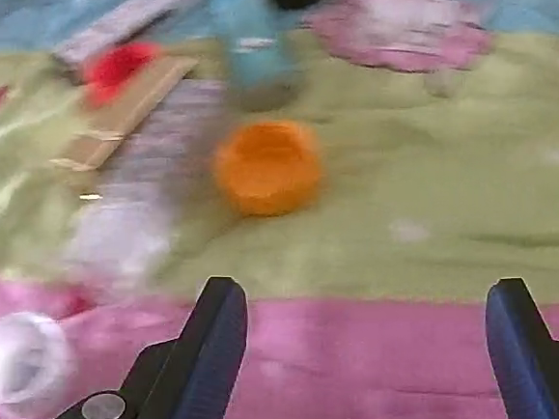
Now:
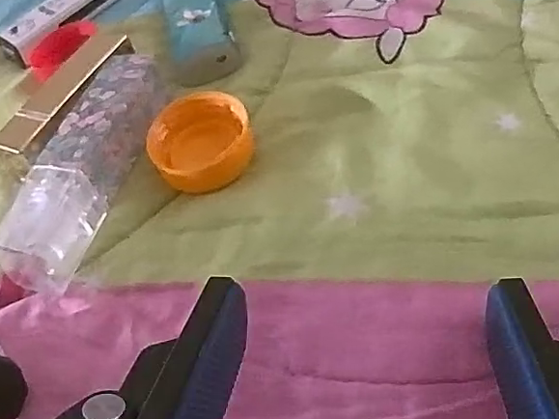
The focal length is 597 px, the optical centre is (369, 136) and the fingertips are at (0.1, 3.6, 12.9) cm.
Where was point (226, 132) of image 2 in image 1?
[291, 158]
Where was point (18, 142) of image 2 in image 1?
[84, 158]
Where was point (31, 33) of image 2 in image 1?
[89, 50]
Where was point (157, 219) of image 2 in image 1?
[225, 239]
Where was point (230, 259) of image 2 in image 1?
[296, 278]
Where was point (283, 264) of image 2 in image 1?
[347, 284]
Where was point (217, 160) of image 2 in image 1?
[283, 185]
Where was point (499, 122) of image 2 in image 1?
[546, 156]
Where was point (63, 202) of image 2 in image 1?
[134, 219]
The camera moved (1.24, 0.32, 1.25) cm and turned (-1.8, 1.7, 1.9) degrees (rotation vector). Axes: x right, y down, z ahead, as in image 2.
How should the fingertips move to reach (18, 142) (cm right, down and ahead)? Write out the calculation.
Same point in image 1: (84, 158)
Lens distortion: too large to triangulate
Depth by eye ≈ 16.2 cm
Right of the camera ≈ -10.9 cm
Down from the camera ≈ 0.2 cm
From the fingertips = (right, down, depth) − fingertips = (-10.9, 0.2, 16.2) − (0.1, 3.6, 12.9) = (-11.0, -3.4, 3.3) cm
Between the fingers? no
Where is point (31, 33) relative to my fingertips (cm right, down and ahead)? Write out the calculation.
Same point in image 1: (89, 50)
Lens distortion: too large to triangulate
Depth by eye ≈ 21.9 cm
Right of the camera ≈ -14.2 cm
Down from the camera ≈ -4.3 cm
From the fingertips = (right, down, depth) − fingertips = (-14.2, -4.3, 21.9) − (0.1, 3.6, 12.9) = (-14.3, -7.9, 9.0) cm
Between the fingers? no
